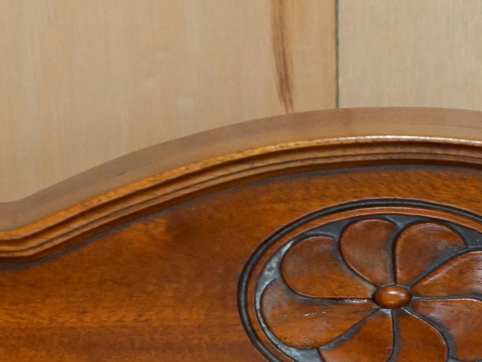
Operator: Measure the straight-line distance from the spot at (x=28, y=275) to the carved petal located at (x=309, y=316).
A) 205 mm
B) 111 mm
C) 60 mm
Robot: B) 111 mm
Operator: What's the camera depth reading for the carved petal located at (x=309, y=316)?
A) 314 mm
B) 2141 mm
C) 596 mm
D) 1129 mm
Robot: C) 596 mm
Operator: Which is the far one, the spot at (x=358, y=59) or the spot at (x=28, y=275)?
A) the spot at (x=358, y=59)
B) the spot at (x=28, y=275)
Robot: A) the spot at (x=358, y=59)
